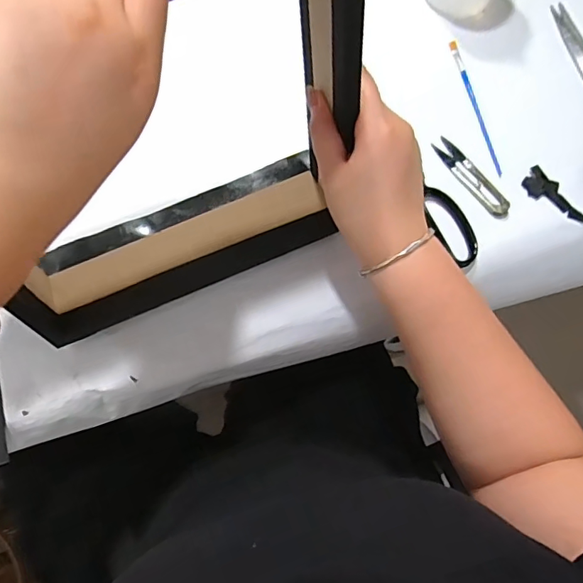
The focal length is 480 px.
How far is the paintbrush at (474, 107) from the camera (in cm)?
49.3
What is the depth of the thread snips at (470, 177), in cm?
47.4
